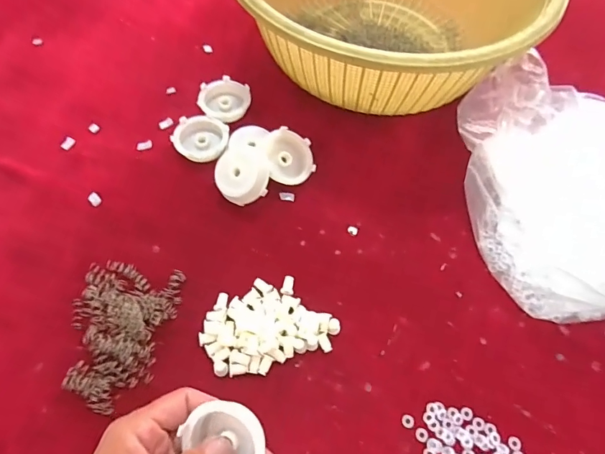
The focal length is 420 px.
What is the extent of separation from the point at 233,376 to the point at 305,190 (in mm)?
198

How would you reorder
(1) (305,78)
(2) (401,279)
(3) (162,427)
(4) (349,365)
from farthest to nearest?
(1) (305,78) → (2) (401,279) → (4) (349,365) → (3) (162,427)

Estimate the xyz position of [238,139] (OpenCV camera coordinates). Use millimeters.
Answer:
(-69, -94, 445)

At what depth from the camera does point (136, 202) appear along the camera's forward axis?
429 mm

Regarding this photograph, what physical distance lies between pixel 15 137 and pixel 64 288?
0.657 ft

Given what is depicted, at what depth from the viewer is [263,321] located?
14.13 inches

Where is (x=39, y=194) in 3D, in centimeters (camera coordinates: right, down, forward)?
(-27.4, -3.4, 43.2)

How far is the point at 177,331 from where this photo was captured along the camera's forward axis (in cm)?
35.5

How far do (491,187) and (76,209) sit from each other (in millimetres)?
407

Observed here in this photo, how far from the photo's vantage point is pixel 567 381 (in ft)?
1.166

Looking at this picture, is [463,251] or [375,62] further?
[463,251]

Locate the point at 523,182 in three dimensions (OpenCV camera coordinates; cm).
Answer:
(20.6, -4.1, 38.6)

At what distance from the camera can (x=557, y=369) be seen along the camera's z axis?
0.361 meters

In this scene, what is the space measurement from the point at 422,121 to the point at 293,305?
262 mm

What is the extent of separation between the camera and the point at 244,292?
0.377m

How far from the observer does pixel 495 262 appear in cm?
40.2

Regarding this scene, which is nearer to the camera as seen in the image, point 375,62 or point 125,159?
point 375,62

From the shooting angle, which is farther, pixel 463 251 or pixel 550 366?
pixel 463 251

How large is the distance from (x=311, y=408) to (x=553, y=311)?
0.236 m

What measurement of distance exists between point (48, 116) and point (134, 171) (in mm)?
127

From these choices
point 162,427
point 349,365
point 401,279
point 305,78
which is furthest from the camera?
point 305,78

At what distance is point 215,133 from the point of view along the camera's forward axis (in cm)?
45.8

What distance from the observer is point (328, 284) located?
38.7 cm
